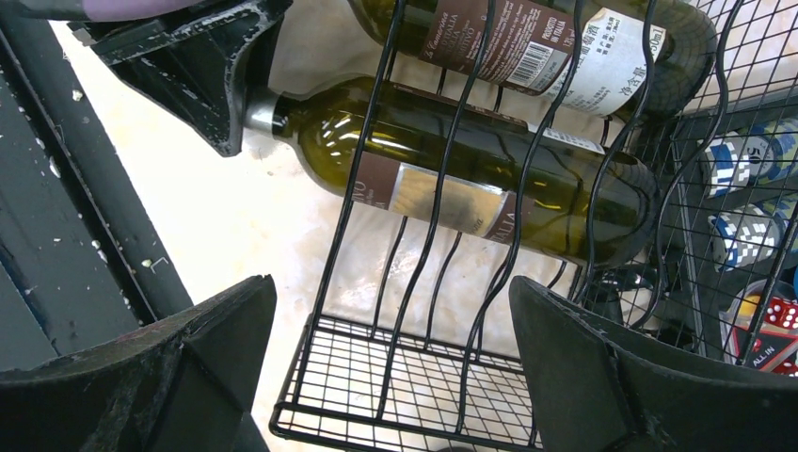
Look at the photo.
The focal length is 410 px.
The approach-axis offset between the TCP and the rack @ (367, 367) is 4.4 cm.
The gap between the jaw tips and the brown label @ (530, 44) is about 15.7 cm.
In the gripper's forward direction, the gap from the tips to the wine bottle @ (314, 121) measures 10.9 cm.
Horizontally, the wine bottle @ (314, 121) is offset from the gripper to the left.
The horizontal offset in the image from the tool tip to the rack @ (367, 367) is 2.1 cm left.
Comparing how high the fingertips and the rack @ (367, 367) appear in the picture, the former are higher.
